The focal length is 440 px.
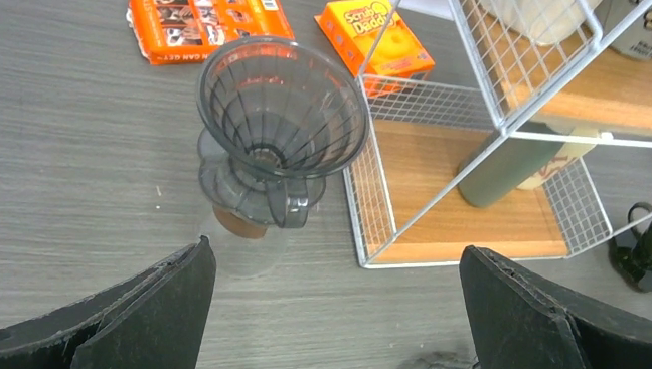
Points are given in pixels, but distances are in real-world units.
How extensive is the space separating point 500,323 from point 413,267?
377mm

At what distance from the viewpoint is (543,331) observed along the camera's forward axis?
8.6 centimetres

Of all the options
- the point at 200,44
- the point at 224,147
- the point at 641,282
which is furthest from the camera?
the point at 641,282

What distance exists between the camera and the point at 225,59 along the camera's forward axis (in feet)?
0.882

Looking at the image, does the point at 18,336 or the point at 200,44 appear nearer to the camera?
the point at 18,336

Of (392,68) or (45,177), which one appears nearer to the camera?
(45,177)

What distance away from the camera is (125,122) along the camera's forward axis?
45.9 centimetres

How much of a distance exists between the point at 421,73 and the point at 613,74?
29.5 cm

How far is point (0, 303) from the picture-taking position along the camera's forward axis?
34.8 centimetres

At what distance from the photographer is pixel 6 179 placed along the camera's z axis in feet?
1.298

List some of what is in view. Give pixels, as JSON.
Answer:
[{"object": "clear dripper", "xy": [283, 122]}]

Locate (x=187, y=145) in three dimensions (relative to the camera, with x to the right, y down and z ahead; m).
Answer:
(-0.145, -0.041, 0.469)

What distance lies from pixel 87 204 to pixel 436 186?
1.238 ft

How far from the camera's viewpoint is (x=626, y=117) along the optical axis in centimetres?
30.1

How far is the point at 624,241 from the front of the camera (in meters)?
0.595

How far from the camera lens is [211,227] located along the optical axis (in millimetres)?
431

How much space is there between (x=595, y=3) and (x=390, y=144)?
28.3 cm

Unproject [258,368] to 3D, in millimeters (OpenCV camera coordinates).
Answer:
(-60, 163, 381)
